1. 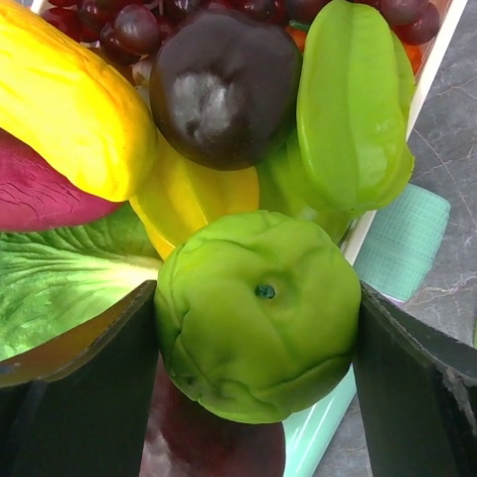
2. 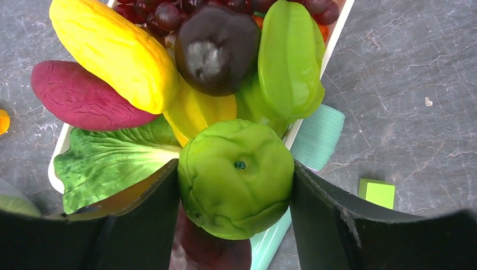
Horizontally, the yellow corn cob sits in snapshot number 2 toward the left.
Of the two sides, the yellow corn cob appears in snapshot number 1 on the left.
